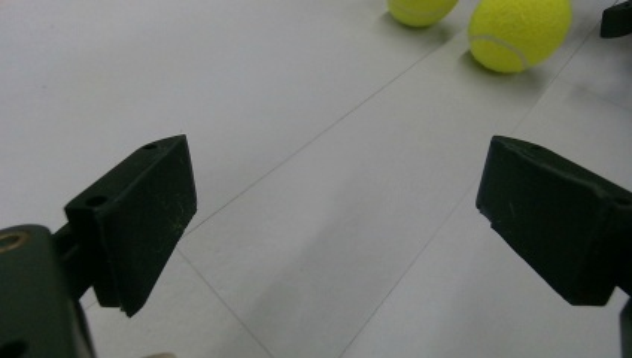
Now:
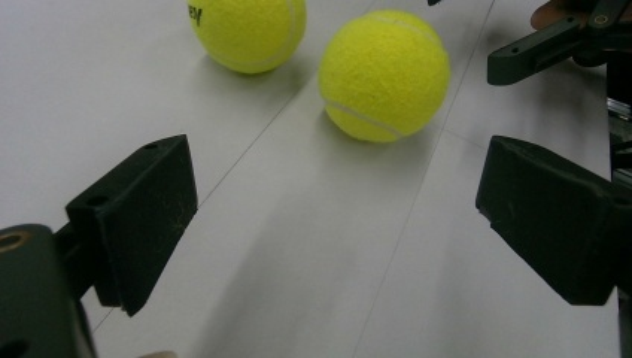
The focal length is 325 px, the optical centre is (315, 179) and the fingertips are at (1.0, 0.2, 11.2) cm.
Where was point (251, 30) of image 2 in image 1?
out of view
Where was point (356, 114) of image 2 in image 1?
[497, 40]
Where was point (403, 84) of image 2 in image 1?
[536, 17]
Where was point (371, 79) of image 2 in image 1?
[514, 14]
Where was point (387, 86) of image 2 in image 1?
[525, 18]
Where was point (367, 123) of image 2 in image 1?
[503, 47]
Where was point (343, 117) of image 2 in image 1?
[486, 45]
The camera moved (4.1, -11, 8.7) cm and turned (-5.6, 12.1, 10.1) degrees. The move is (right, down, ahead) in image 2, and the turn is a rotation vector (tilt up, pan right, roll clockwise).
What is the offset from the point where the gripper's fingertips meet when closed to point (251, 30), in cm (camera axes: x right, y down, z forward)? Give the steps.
Same point in image 1: out of view, so can't triangulate
Depth by eye ≈ 16.4 cm
Right of the camera = (x - centre x) · depth / focal length = (251 - 315) · 16.4 / 325 = -3.2 cm
Down from the camera = (y - centre y) · depth / focal length = (30 - 179) · 16.4 / 325 = -7.5 cm
Offset = (right, down, depth) - fingertips = (-3.2, -7.5, 16.4) - (1.0, 0.2, 11.2) = (-4.2, -7.7, 5.2) cm
Between the fingers? no
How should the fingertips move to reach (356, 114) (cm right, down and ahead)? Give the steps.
Same point in image 1: (497, 40)
Lens distortion: small
With the camera's turn undone = (497, 40) rotated by (5.6, -12.1, -10.1) degrees = (394, -9)
Parallax in y = -9 - 114 = -123 px
Pixels from centre = -9 - 179 = -188 px
Depth = (focal length · move down - pixels from centre · move ahead) / parallax = (325 · (-11) - (-188) · 8.7) / (-123) = (-3575 - (-1635.6)) / (-123) = -1939.4 / (-123) = 15.8 cm
Right of the camera = (x - centre x) · depth / focal length = (356 - 315) · 15.8 / 325 = 2.0 cm
Down from the camera = (y - centre y) · depth / focal length = (114 - 179) · 15.8 / 325 = -3.2 cm
Offset = (right, down, depth) - fingertips = (2.0, -3.2, 15.8) - (1.0, 0.2, 11.2) = (1.0, -3.4, 4.6) cm
Between the fingers? no
